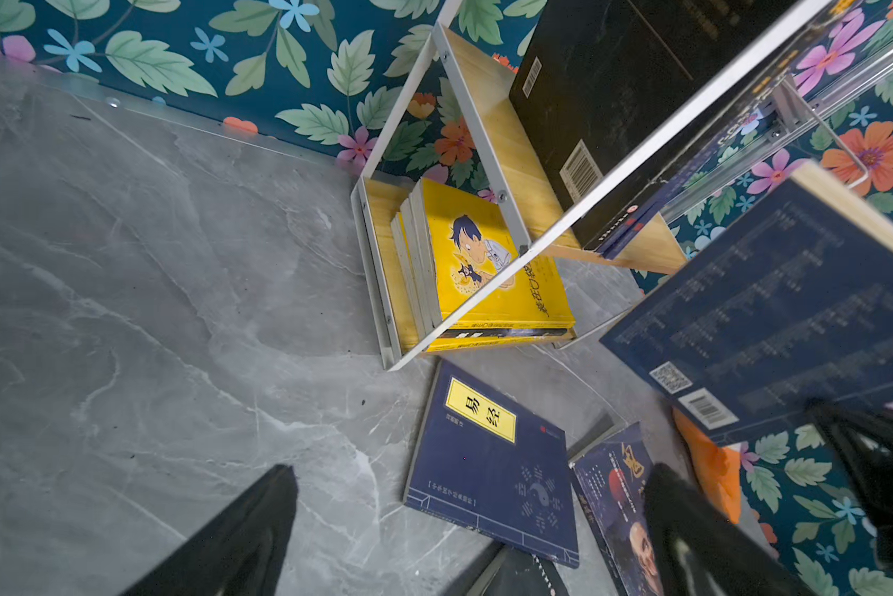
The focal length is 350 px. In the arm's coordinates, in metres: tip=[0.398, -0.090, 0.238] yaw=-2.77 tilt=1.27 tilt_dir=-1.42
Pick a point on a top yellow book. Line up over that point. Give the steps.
Top yellow book: pixel (473, 246)
Where the gripper would land: (266, 573)
Error right in the image ≈ 0.094 m
Error up in the image ≈ 0.257 m
Image right, in the arm's axes = (cos(yaw), sin(yaw)) = (cos(-2.77), sin(-2.77)) = (-0.932, -0.363)
Image up, in the arm's axes = (-sin(yaw), cos(yaw)) = (0.363, -0.932)
Move = error right × image right + error up × image up = 0.094 × (-0.932, -0.363) + 0.257 × (0.363, -0.932) = (0.006, -0.274) m
Target = tip + move = (0.398, -0.090) + (0.006, -0.274) = (0.404, -0.364) m
Distance to move = √(0.006² + (-0.274)²) = 0.274 m
Lined up already (within 0.02 m)? 0.274 ≥ 0.02, so no
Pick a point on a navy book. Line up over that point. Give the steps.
Navy book: pixel (487, 475)
Where the gripper would land: (266, 573)
Error right in the image ≈ 0.174 m
Error up in the image ≈ 0.077 m
Image right, in the arm's axes = (cos(yaw), sin(yaw)) = (cos(-2.77), sin(-2.77)) = (-0.932, -0.363)
Image up, in the arm's axes = (-sin(yaw), cos(yaw)) = (0.363, -0.932)
Move = error right × image right + error up × image up = 0.174 × (-0.932, -0.363) + 0.077 × (0.363, -0.932) = (-0.134, -0.135) m
Target = tip + move = (0.398, -0.090) + (-0.134, -0.135) = (0.264, -0.225) m
Distance to move = √((-0.134)² + (-0.135)²) = 0.190 m
Lined up already (within 0.02 m)? 0.190 ≥ 0.02, so no
